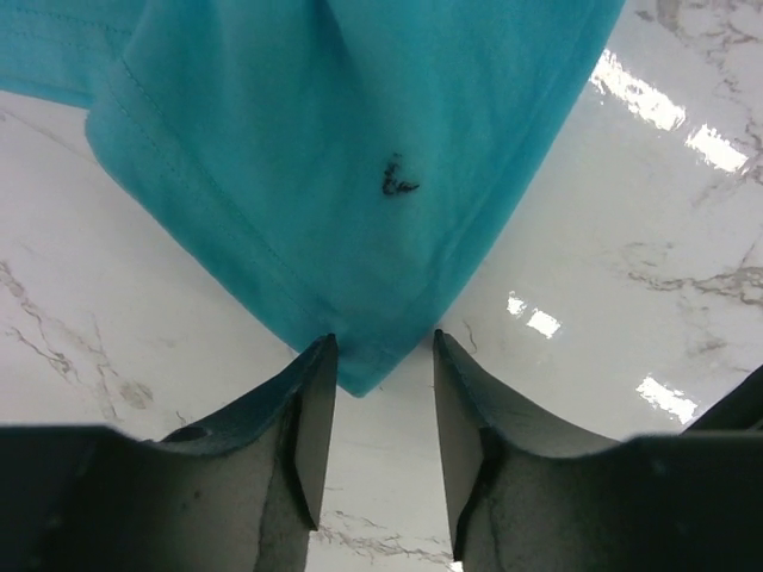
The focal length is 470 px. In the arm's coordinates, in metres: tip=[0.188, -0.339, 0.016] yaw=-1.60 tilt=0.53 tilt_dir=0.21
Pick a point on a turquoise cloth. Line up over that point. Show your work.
Turquoise cloth: at (337, 151)
Where the gripper would land: (384, 342)
Error right in the image ≈ -0.012 m
Error up in the image ≈ 0.060 m
Image right, in the arm's axes = (cos(yaw), sin(yaw)) = (cos(-1.60), sin(-1.60)) = (-0.029, -1.000)
Image up, in the arm's axes = (-sin(yaw), cos(yaw)) = (1.000, -0.029)
Move = error right · image right + error up · image up = -0.012 · (-0.029, -1.000) + 0.060 · (1.000, -0.029) = (0.060, 0.010) m
New position = tip + move = (0.188, -0.339) + (0.060, 0.010) = (0.248, -0.329) m
Distance to move = √(0.060² + 0.010²) = 0.061 m
Lined up before the move (within 0.02 m)? 0.061 ≥ 0.02, so no
